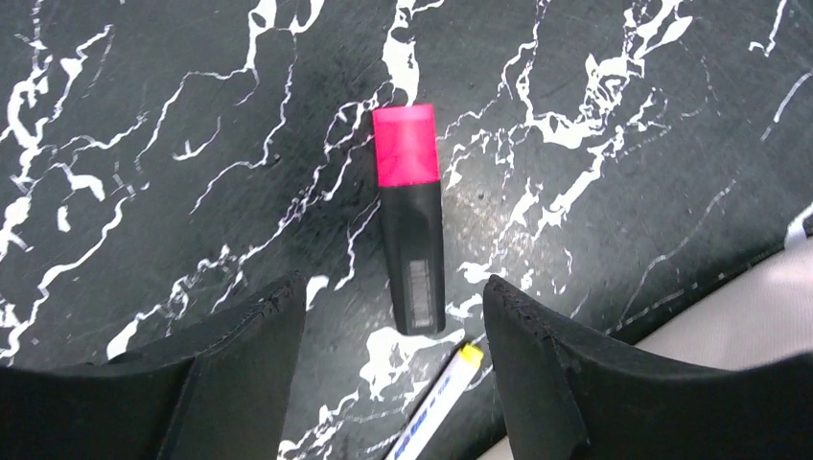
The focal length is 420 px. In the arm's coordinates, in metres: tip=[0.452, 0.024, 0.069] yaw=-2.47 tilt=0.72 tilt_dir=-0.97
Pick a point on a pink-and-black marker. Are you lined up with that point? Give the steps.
Pink-and-black marker: pixel (402, 124)
Where the gripper would land if lowered straight down: (387, 259)
Offset right in the picture ≈ 0.006 m
Offset up in the picture ≈ 0.059 m
Picture right, in the arm's axes = (cos(yaw), sin(yaw)) = (cos(-2.47), sin(-2.47)) = (-0.783, -0.622)
Picture up, in the arm's axes = (-sin(yaw), cos(yaw)) = (0.622, -0.783)
Move = offset right * picture right + offset up * picture up = 0.006 * (-0.783, -0.622) + 0.059 * (0.622, -0.783) = (0.032, -0.050) m
Goal = tip + move = (0.452, 0.024) + (0.032, -0.050) = (0.484, -0.026) m
Length of the move = sqrt(0.032^2 + (-0.050)^2) = 0.059 m
Lined up (within 0.02 m)? 0.059 >= 0.02, so no
